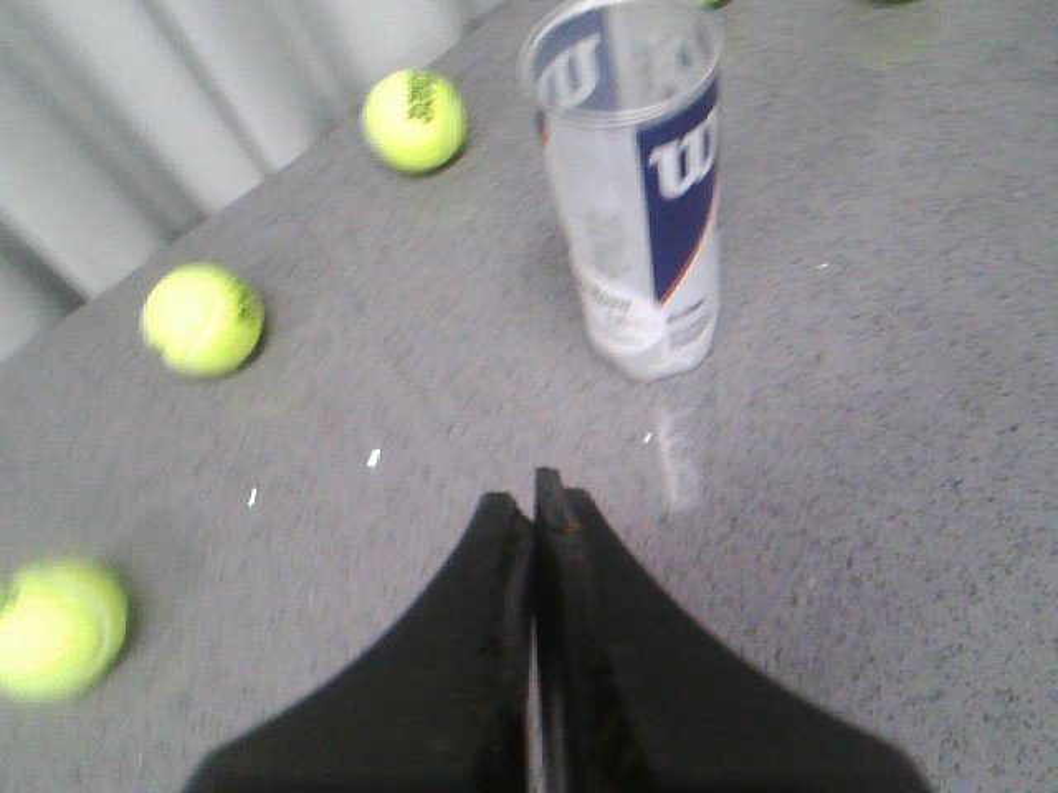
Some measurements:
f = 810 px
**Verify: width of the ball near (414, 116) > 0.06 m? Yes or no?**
Yes

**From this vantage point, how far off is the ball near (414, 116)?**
About 0.540 m

